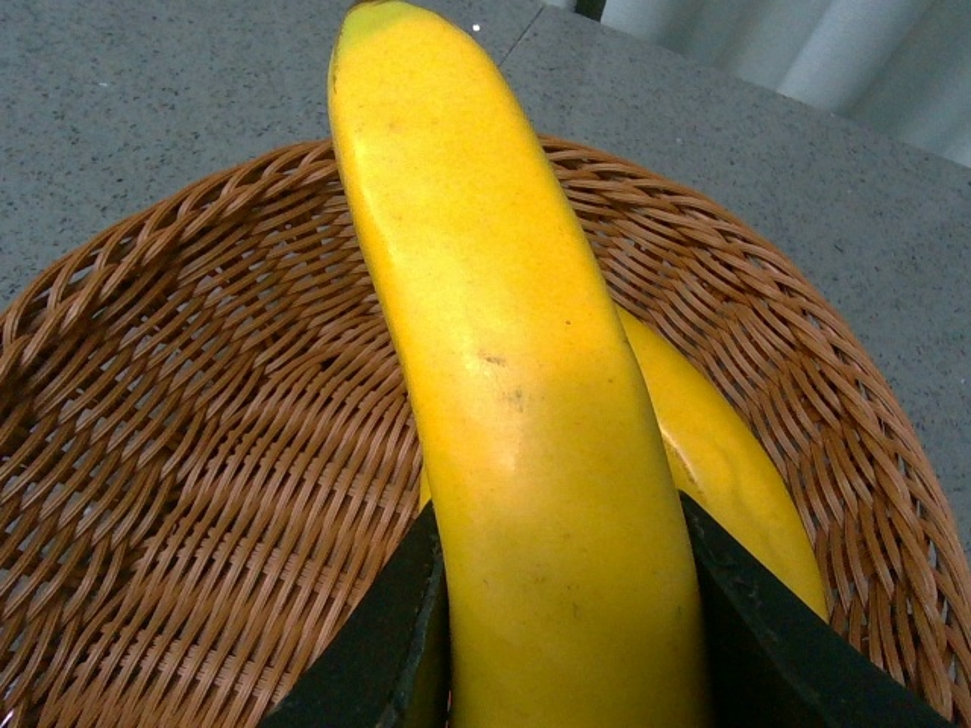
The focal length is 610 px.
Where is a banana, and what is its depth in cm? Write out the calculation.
Pixel: (501, 381)
Opposite edges: (408, 390), (630, 345)
Size in the image = sqrt((630 - 408)^2 + (390 - 345)^2) = 227 px
True size ≈ 3.1 cm
Depth = focal length * true size / size in the image = 610 * 3.1 / 227 = 8.3 cm
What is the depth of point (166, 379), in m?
0.187
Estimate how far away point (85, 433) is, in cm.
17.0
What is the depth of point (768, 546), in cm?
16.0
